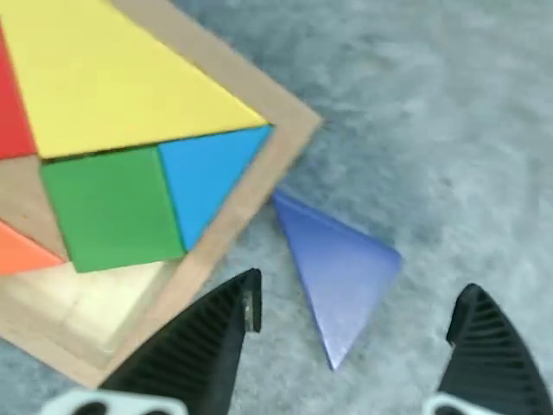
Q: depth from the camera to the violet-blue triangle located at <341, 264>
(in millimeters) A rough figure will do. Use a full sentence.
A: The camera sees the violet-blue triangle located at <341, 264> at a depth of 127 millimeters.
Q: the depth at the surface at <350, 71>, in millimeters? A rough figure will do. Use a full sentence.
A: From the viewpoint of this photo, the surface at <350, 71> is 122 millimeters away.
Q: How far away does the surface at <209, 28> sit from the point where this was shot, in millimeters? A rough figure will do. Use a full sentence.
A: In camera coordinates, the surface at <209, 28> has a depth of 119 millimeters.
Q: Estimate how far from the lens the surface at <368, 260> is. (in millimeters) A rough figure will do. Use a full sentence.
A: The surface at <368, 260> lies at roughly 128 millimeters from the camera.
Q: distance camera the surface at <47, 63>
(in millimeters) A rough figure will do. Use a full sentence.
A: The surface at <47, 63> lies at roughly 111 millimeters from the camera.
